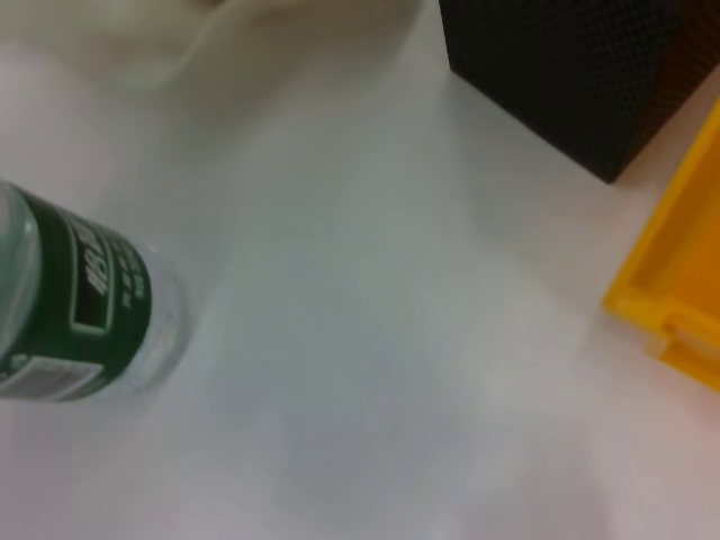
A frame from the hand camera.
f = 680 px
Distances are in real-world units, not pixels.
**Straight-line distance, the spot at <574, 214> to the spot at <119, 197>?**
approx. 6.5 inches

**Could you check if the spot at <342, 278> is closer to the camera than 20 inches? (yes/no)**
yes

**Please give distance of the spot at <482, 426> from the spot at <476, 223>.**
approx. 2.6 inches

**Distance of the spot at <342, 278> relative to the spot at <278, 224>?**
approx. 1.3 inches

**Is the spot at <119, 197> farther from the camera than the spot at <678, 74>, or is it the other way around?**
the spot at <119, 197>

